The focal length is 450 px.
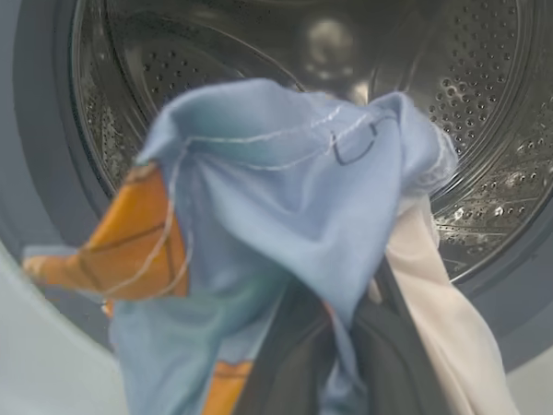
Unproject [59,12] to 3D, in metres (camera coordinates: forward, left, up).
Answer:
(0.235, 0.105, 0.095)

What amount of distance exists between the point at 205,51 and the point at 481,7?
12.57 inches

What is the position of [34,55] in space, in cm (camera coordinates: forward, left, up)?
(21.0, 10.3, 6.5)

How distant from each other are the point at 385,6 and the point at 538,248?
0.338 metres

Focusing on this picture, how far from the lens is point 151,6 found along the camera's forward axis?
506 millimetres

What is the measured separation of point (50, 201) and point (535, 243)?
0.872 feet

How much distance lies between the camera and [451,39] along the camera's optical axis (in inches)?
19.51

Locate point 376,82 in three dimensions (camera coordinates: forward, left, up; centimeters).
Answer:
(52.0, -11.8, 14.7)

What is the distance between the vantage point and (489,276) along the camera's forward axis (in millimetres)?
278

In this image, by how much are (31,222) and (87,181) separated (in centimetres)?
6.0

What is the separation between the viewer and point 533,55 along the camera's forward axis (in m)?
0.484

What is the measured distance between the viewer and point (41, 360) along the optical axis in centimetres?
26.6

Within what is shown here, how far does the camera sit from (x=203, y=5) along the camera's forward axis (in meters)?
0.501

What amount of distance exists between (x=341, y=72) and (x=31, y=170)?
378 mm

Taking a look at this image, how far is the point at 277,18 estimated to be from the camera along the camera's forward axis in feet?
1.635

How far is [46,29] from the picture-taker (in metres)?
0.225

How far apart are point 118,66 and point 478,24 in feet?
1.361

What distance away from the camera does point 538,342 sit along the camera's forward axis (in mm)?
237
